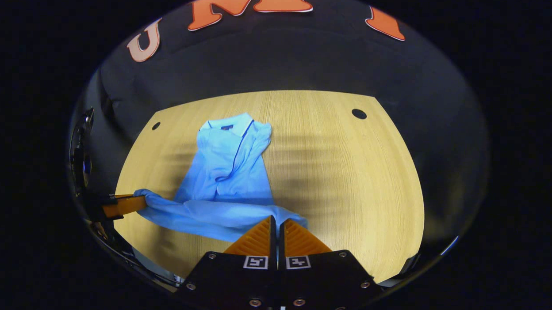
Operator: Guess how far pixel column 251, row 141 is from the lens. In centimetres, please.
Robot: I'd estimate 33.8 centimetres.
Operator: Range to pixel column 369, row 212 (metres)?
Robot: 0.223 metres or so.
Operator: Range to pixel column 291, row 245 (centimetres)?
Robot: About 8.7 centimetres.
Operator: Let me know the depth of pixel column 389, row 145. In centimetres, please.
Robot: Somewhere near 31.9 centimetres.
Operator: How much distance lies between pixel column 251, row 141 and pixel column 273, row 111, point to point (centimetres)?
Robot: My estimate is 16.8 centimetres.
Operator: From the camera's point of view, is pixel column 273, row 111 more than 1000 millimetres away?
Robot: no
